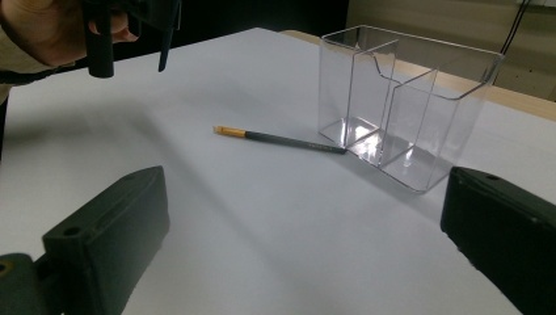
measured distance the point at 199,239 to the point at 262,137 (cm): 12.9
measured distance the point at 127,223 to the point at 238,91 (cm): 36.2
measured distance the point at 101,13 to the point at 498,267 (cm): 30.6
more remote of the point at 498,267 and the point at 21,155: point at 21,155
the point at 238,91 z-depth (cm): 40.5
